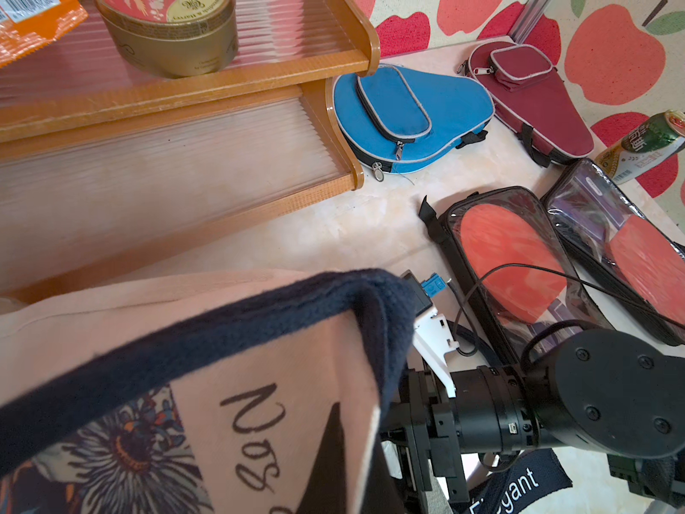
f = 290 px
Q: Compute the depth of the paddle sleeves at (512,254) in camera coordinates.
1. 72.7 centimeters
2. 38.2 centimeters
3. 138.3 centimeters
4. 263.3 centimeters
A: 2. 38.2 centimeters
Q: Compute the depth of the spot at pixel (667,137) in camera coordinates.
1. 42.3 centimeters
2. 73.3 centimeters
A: 1. 42.3 centimeters
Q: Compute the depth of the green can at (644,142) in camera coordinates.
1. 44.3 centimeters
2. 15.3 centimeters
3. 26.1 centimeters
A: 1. 44.3 centimeters
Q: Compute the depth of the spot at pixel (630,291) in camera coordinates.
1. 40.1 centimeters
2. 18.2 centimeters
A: 1. 40.1 centimeters
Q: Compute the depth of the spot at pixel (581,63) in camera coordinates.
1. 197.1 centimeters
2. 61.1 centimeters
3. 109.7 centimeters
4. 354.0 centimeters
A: 2. 61.1 centimeters
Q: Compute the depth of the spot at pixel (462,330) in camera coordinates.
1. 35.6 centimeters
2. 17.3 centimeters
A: 1. 35.6 centimeters
